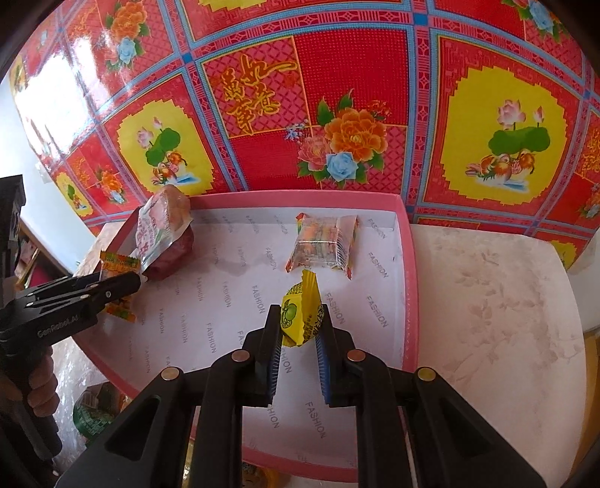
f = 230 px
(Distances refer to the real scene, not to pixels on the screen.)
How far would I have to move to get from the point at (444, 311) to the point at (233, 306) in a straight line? 0.143m.
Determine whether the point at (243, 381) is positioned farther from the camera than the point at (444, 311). No.
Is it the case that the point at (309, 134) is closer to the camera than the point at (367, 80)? No.
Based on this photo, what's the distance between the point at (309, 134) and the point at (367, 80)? 0.056m.
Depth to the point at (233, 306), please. 0.155m.
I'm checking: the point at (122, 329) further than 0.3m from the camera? No.
